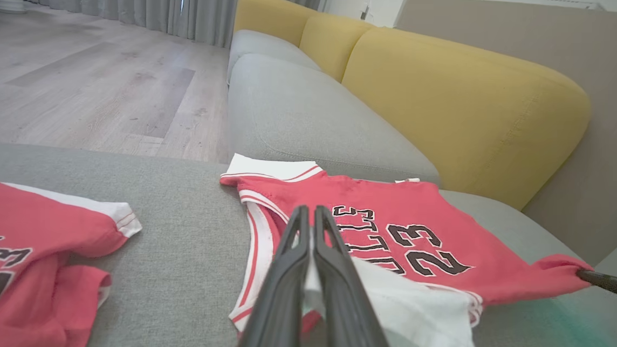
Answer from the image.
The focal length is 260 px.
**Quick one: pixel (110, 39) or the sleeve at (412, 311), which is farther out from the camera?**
pixel (110, 39)

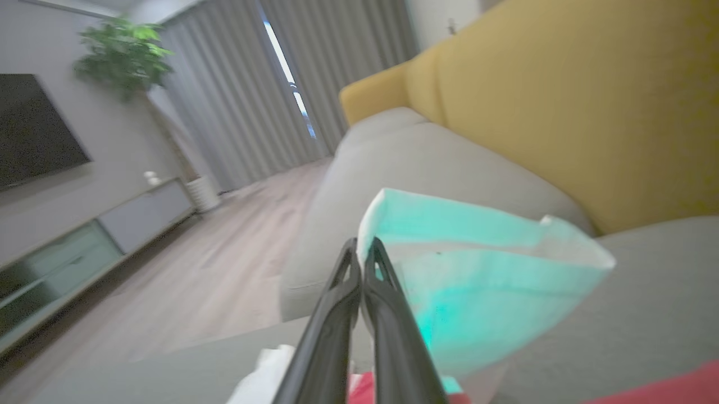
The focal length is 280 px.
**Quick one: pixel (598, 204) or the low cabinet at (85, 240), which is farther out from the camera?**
the low cabinet at (85, 240)

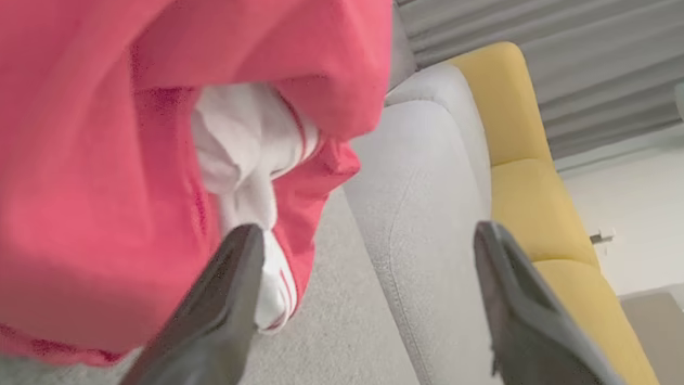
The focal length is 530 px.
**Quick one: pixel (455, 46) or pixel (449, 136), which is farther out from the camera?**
pixel (455, 46)

